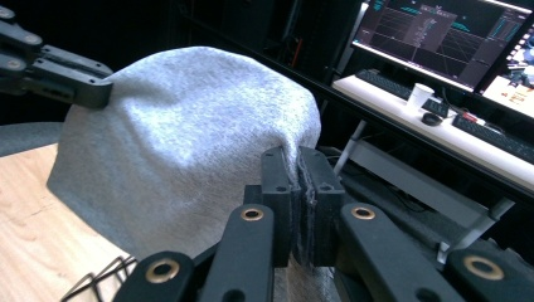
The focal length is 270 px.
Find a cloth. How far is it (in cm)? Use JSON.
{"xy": [183, 137], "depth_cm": 17.2}
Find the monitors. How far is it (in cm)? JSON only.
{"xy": [441, 38], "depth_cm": 120.0}
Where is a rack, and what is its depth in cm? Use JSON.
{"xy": [100, 277], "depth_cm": 37.8}
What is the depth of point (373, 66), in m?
1.73
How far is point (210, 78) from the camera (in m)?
0.18
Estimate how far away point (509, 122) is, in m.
1.40
